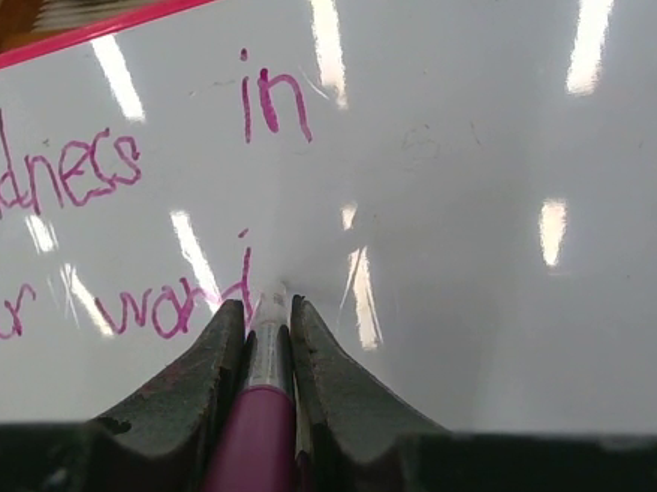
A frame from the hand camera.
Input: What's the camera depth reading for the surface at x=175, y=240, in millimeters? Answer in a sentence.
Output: Looking through the camera, the surface at x=175, y=240 is about 230 mm away.
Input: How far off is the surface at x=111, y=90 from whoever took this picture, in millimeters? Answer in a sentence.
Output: In camera coordinates, the surface at x=111, y=90 has a depth of 224 mm.
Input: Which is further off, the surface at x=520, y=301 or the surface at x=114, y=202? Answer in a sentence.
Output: Of the surface at x=520, y=301 and the surface at x=114, y=202, the one farther from the camera is the surface at x=114, y=202.
